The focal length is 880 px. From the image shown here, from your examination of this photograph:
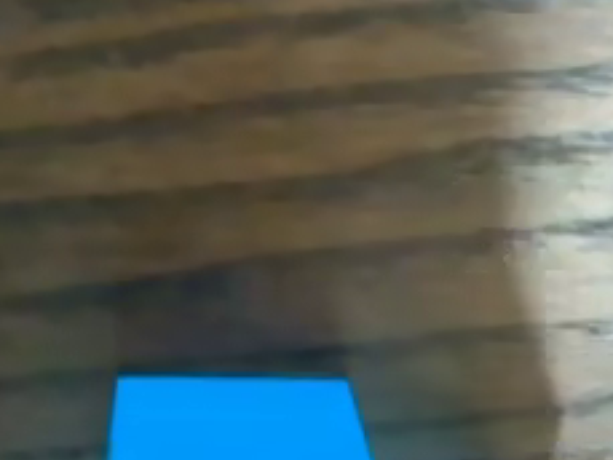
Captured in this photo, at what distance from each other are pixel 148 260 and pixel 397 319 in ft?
0.089

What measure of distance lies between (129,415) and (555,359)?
46mm

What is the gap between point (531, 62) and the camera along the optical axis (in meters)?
0.086

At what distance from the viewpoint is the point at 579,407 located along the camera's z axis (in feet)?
0.334

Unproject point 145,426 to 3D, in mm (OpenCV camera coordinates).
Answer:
(-16, 19, 85)

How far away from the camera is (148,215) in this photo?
8.6 cm

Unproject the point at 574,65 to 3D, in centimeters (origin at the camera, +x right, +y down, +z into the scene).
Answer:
(2.5, -1.5, 8.6)

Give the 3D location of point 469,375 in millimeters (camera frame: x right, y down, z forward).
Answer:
(17, 16, 98)

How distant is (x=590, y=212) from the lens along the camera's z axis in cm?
9.2

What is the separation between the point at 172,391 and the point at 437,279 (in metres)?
0.030

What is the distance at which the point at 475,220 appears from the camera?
91 millimetres

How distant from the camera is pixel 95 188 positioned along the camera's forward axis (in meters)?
0.084

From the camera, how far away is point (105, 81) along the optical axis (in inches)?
3.15

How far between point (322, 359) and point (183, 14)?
0.039 m

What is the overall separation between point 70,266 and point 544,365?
52 millimetres

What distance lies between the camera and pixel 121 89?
0.264ft

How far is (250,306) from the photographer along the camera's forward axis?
0.299 ft

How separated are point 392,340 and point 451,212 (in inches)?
0.61
